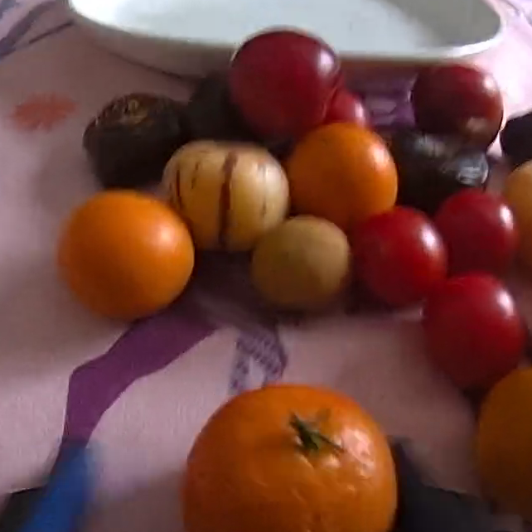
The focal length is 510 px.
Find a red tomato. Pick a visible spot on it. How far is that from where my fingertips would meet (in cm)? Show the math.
Where the fingertips would meet: pixel (233, 451), depth ≈ 13.1 cm
Red tomato: pixel (399, 256), depth ≈ 13.5 cm
Forward = object depth − fingertip depth = 13.5 − 13.1 = 0.4 cm
Right of the fingertips ≈ 4.6 cm
Down from the fingertips ≈ -5.2 cm
Total distance = √(forward² + right² + down²) = √(0.4² + 4.6² + (-5.2)²) = 7.0 cm
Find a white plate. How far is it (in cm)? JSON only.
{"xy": [174, 6], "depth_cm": 28.0}
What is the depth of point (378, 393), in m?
0.135
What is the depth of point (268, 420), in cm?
9.1
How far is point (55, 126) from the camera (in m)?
0.209
